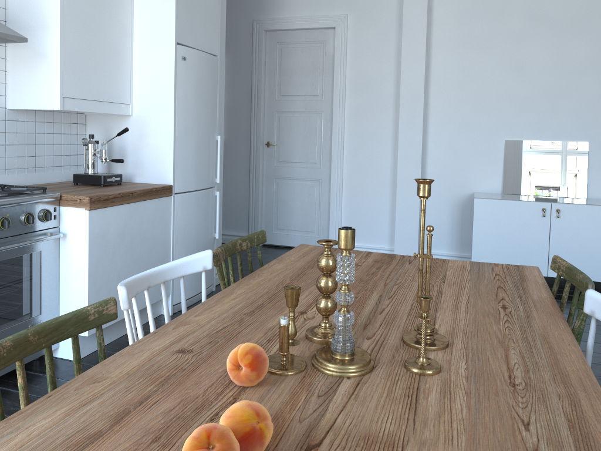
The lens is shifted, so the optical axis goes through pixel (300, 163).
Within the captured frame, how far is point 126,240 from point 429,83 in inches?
130

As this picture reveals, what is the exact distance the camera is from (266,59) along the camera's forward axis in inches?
222

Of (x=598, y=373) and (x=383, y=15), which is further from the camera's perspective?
(x=383, y=15)

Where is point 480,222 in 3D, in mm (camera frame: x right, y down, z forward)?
(1537, 504, 4416)

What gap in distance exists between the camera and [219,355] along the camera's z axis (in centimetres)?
118

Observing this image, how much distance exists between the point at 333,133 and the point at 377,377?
4.33 m

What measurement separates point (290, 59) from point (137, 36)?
233 cm

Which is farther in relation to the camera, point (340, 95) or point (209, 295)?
point (340, 95)

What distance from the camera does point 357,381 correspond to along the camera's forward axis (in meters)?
1.08

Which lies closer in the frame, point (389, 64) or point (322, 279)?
point (322, 279)

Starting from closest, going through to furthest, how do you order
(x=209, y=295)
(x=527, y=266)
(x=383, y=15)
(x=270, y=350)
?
1. (x=270, y=350)
2. (x=527, y=266)
3. (x=209, y=295)
4. (x=383, y=15)

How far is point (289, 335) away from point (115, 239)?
1922 millimetres

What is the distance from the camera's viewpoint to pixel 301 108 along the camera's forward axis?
5530 mm

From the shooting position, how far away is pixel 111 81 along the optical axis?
10.7 ft

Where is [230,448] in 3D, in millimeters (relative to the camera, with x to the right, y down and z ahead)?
(-98, 399, 725)

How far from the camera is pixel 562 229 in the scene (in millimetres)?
4216

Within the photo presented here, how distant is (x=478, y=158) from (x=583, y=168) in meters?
0.89

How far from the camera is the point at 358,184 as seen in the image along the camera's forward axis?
209 inches

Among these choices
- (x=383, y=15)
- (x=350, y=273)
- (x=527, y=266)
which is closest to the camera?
(x=350, y=273)

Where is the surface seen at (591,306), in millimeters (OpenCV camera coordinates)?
(742, 363, 1319)

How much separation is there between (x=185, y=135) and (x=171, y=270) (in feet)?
6.66

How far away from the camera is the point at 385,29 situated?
516 cm

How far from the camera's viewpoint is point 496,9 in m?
4.83
